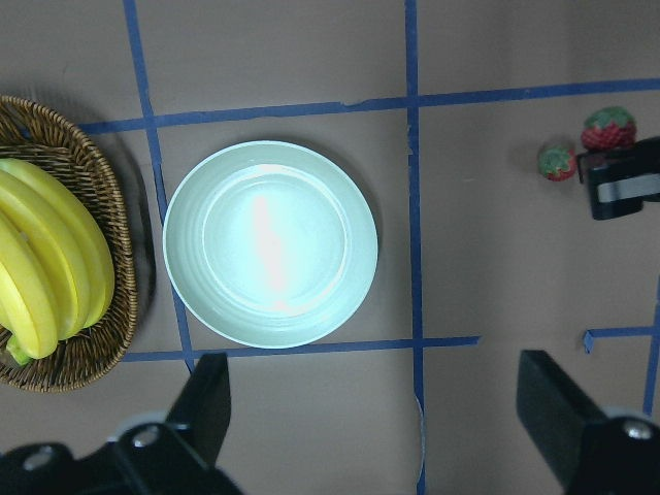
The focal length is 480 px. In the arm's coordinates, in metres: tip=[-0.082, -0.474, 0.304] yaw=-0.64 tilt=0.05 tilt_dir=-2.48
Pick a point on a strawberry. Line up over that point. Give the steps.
Strawberry: pixel (611, 128)
Going straight down, the gripper lands at: (361, 209)
Error right in the picture ≈ 0.152 m
Error up in the picture ≈ 0.071 m
Picture right, in the arm's axes = (cos(yaw), sin(yaw)) = (cos(-0.64), sin(-0.64)) = (0.802, -0.597)
Picture up, in the arm's axes = (-sin(yaw), cos(yaw)) = (0.597, 0.802)
Move = error right × picture right + error up × picture up = 0.152 × (0.802, -0.597) + 0.071 × (0.597, 0.802) = (0.164, -0.034) m
Target = tip + move = (-0.082, -0.474) + (0.164, -0.034) = (0.082, -0.508) m
Distance to move = √(0.164² + (-0.034)²) = 0.167 m
Already lined up (within 0.02 m)? 0.167 ≥ 0.02, so no
